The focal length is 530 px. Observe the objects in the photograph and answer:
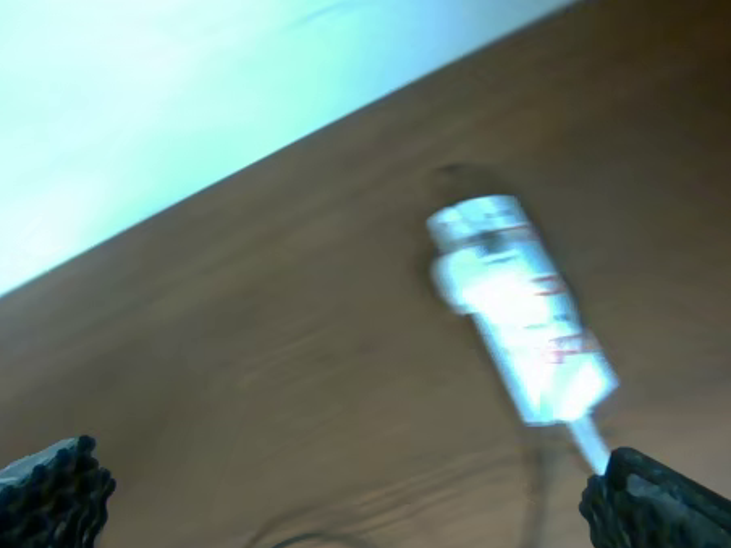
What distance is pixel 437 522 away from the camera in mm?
409

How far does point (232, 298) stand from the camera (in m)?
0.555

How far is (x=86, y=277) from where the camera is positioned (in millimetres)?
630

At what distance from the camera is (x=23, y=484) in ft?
0.239

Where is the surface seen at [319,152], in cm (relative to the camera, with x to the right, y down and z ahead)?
(-5.3, -13.9, 60.3)

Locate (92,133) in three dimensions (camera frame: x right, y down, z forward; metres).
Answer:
(-0.272, -0.141, 0.516)

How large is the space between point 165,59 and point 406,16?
0.242 metres

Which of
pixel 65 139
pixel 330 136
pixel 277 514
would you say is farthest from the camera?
pixel 330 136

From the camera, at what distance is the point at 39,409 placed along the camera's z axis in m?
0.567

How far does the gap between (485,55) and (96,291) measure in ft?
1.734

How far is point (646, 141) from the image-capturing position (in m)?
0.493

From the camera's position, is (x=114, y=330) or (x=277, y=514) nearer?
(x=277, y=514)

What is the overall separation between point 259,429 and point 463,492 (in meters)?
0.191

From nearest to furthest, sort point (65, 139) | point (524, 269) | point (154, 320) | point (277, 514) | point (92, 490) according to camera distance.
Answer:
point (92, 490), point (524, 269), point (277, 514), point (65, 139), point (154, 320)

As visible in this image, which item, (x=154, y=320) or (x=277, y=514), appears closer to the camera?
(x=277, y=514)

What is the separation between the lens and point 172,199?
62.5cm

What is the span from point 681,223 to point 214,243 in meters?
0.464

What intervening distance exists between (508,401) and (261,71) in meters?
0.392

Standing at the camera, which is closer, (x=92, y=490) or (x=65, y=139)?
(x=92, y=490)

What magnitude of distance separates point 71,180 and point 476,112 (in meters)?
0.438

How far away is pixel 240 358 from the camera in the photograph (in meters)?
0.521

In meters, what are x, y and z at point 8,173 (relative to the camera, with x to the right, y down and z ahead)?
(-0.360, -0.101, 0.518)

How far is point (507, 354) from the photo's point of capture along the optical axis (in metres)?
0.423
